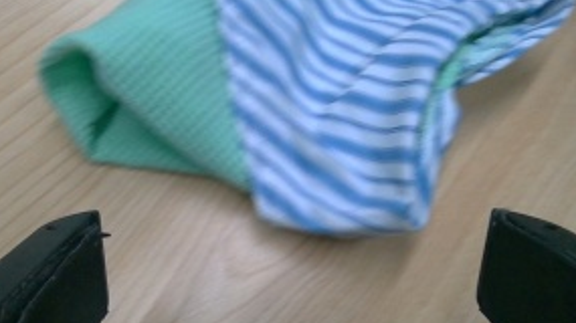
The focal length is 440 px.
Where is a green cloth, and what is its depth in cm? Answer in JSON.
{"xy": [132, 73], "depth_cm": 14.1}
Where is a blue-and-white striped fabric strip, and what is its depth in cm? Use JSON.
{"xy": [358, 39], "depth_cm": 16.6}
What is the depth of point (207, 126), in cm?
14.5
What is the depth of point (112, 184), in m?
0.152
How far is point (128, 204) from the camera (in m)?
0.148
